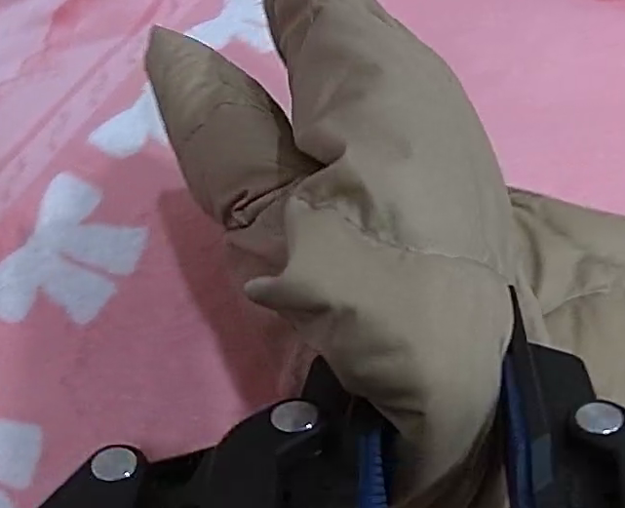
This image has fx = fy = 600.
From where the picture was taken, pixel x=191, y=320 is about 349 millimeters away.
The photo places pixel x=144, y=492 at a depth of 77 millimeters.
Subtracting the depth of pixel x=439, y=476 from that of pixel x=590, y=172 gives 352 millimeters.
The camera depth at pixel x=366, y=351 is 89 millimeters.
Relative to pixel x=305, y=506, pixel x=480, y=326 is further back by 20 millimeters.
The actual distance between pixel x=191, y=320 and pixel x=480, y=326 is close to 274 millimeters.
